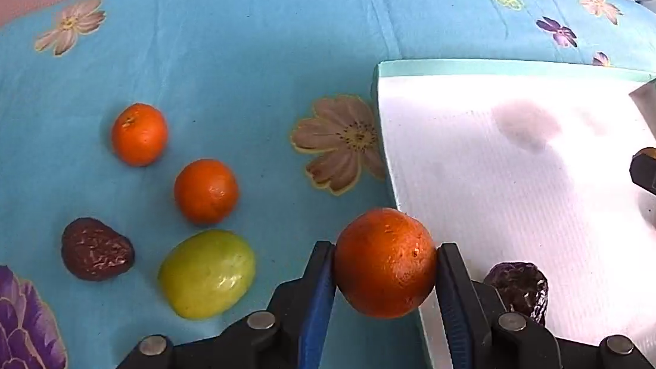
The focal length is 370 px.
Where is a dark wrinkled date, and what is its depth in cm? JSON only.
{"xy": [519, 282], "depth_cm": 15.6}
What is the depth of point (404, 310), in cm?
10.7
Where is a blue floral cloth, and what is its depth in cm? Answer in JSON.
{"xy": [257, 64], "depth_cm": 24.7}
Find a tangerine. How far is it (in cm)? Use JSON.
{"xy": [386, 258], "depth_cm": 10.3}
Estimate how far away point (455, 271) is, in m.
0.10
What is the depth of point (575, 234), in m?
0.21
